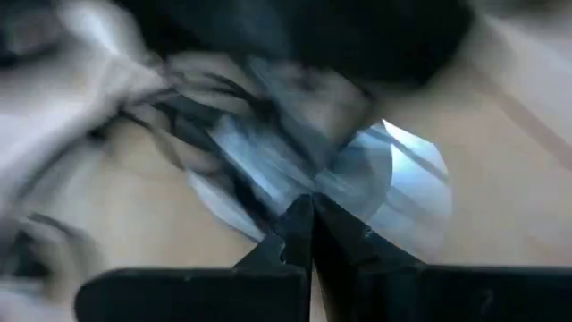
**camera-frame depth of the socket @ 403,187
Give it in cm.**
14.4 centimetres.

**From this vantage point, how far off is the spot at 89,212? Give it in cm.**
17.2 centimetres.

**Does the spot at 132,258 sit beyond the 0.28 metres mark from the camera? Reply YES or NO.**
NO.

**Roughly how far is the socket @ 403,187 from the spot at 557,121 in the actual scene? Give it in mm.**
85 millimetres.

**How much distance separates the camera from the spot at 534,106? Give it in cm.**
15.3 centimetres.

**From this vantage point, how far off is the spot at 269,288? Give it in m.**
0.035 metres.

